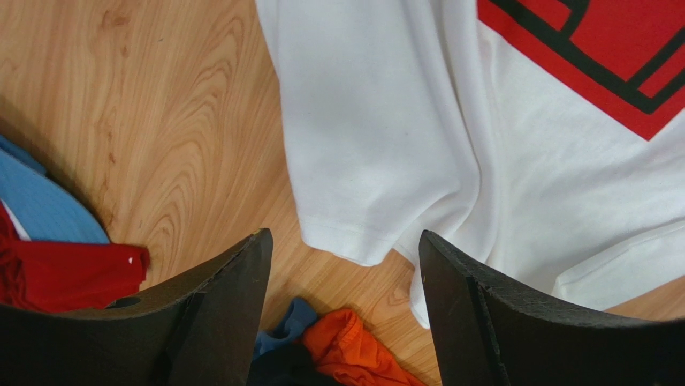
Imagine arms parked at each side of the frame. Which arm, right or left, would need to stretch more to reach the red cloth seen at <60, 276>?
Answer:
right
If a printed copy of the photo were rotated by 180 degrees twice, where would the white t-shirt seen at <477, 135> be, left or right?
Answer:
right
